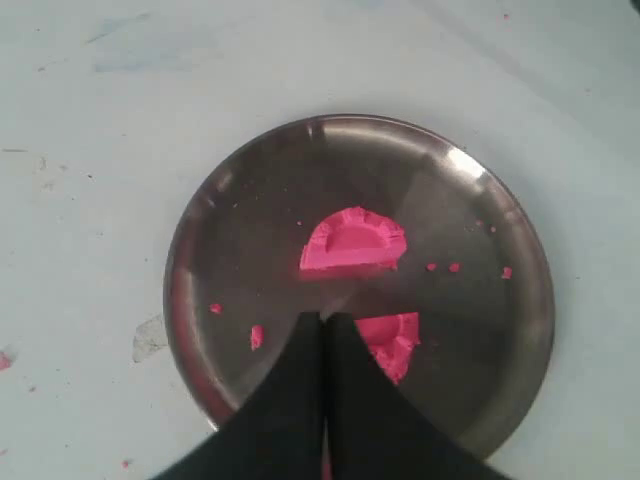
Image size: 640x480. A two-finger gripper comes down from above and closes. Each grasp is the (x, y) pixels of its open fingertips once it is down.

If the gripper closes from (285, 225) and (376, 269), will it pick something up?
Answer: No

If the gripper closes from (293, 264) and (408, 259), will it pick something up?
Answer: Yes

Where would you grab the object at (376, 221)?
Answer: [[286, 242], [409, 237]]

